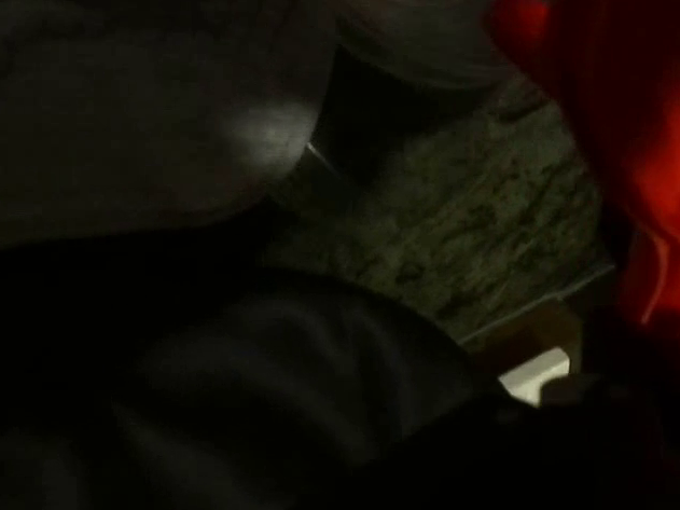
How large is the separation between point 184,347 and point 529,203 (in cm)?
24.5

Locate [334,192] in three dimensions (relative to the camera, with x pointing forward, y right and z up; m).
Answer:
(0.454, -0.002, 0.035)

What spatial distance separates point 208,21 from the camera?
0.359 m

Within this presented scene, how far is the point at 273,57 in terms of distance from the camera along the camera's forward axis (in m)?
0.377

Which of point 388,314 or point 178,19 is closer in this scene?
point 178,19

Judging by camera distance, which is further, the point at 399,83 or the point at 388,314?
the point at 388,314

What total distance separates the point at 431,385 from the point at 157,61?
0.752 ft

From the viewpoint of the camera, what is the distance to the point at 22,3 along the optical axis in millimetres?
334

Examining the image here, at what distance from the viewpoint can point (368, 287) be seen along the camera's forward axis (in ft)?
1.659

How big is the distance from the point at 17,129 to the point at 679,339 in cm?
29.8

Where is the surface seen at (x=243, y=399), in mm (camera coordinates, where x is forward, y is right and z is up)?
(442, -51, -79)

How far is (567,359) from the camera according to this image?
0.528m

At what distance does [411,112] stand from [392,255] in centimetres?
9.7

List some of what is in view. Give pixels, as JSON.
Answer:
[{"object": "lunch box", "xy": [419, 52]}]

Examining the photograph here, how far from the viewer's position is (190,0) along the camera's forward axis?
0.348m

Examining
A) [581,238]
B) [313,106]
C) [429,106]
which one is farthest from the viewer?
[581,238]

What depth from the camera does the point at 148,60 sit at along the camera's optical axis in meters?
0.365

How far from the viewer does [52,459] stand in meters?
0.428
